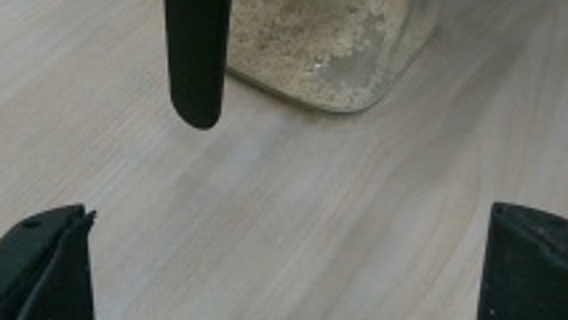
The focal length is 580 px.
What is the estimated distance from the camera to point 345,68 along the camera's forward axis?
0.580 ft

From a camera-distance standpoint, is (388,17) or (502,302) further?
(388,17)

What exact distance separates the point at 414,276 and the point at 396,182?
0.100ft

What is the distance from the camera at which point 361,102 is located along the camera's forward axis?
0.187 meters

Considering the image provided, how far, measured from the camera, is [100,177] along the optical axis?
0.171m

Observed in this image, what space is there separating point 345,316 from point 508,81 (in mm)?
105

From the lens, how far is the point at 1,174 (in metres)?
0.169

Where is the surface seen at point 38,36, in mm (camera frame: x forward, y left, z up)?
(206, 89, 45)

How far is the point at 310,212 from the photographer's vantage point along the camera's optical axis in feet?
0.550

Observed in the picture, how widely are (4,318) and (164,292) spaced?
3.38 inches

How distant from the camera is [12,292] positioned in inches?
2.69

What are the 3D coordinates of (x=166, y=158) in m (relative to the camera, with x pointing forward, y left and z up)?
(0.176, 0.036, 0.000)

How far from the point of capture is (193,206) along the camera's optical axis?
166 millimetres

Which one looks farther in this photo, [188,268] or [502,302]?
[188,268]

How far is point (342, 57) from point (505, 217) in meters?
0.092

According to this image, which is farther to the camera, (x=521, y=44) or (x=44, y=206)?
(x=521, y=44)

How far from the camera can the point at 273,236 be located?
162 mm

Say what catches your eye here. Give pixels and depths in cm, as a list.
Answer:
- container (318, 25): 17.3 cm
